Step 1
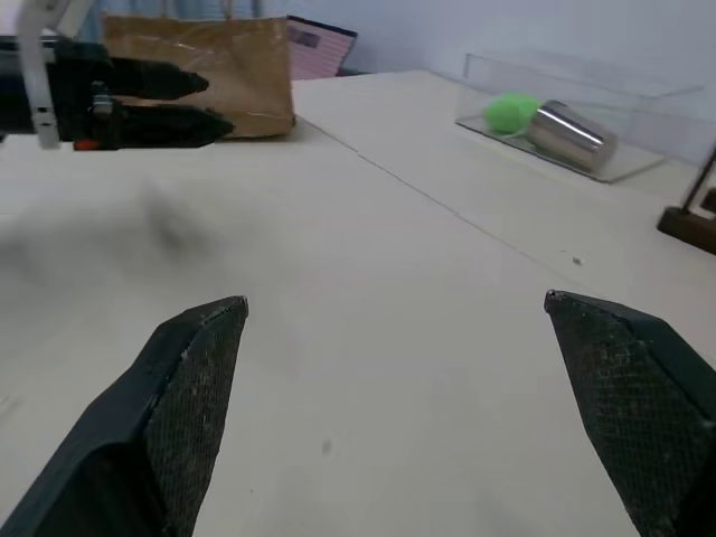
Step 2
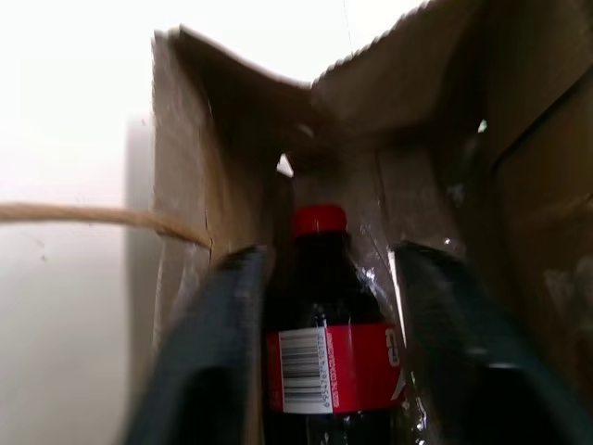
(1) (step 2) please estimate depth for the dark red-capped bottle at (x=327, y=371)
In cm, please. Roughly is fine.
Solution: 11 centimeters.
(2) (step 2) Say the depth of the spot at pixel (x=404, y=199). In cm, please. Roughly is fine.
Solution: 16 centimeters.
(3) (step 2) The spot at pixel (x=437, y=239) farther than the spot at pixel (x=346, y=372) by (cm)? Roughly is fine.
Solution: 3 centimeters.
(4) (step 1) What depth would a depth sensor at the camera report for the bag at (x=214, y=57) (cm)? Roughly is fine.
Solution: 48 centimeters.
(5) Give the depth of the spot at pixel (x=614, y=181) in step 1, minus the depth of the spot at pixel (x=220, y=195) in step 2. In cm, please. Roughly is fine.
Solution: 39 centimeters.
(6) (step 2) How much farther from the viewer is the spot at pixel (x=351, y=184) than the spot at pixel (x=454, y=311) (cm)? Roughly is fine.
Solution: 9 centimeters.
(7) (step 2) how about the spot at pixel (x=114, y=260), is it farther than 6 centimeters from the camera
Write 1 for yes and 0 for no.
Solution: 1
